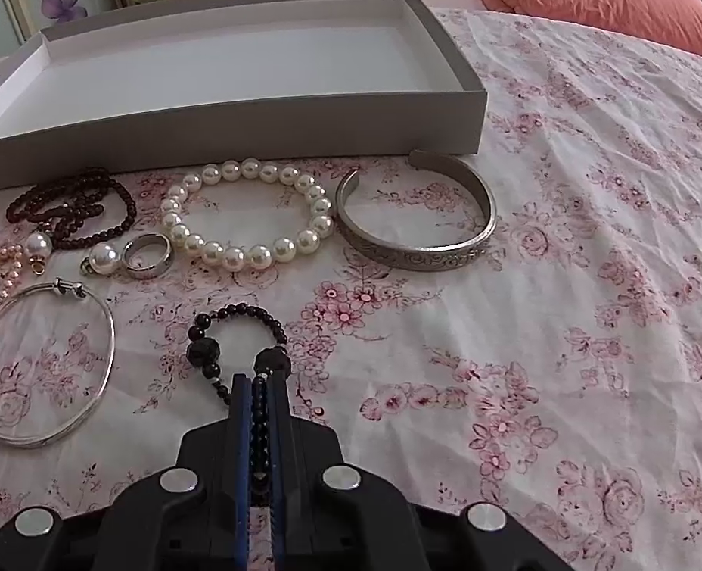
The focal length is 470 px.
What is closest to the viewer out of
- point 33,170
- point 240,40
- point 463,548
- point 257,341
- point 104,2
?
point 463,548

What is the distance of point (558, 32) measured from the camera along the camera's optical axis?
1.144 feet

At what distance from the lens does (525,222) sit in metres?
0.189

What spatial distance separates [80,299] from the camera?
0.523 feet

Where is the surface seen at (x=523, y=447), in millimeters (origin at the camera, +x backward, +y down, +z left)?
(-129, 48, -54)

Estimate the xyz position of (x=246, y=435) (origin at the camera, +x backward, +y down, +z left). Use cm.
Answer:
(-9.2, 3.1, 2.1)

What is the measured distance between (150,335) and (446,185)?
0.138 m

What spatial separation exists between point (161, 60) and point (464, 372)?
0.969ft

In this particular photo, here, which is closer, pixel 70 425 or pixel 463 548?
pixel 463 548

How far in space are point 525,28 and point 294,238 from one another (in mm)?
316

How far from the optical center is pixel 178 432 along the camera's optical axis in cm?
12.9

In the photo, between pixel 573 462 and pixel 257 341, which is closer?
pixel 573 462

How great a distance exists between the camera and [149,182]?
20.5cm

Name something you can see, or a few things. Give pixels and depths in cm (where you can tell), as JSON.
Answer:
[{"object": "floral bedsheet", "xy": [600, 309], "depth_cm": 16.0}, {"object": "black bead bracelet", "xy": [240, 326]}, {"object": "white pearl bracelet", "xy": [247, 222]}, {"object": "grey tray", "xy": [198, 135], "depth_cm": 19.5}]

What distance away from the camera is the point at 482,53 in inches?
11.84

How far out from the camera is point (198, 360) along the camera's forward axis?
0.141 m

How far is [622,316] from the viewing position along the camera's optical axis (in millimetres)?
158

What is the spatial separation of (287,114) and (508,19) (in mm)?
294
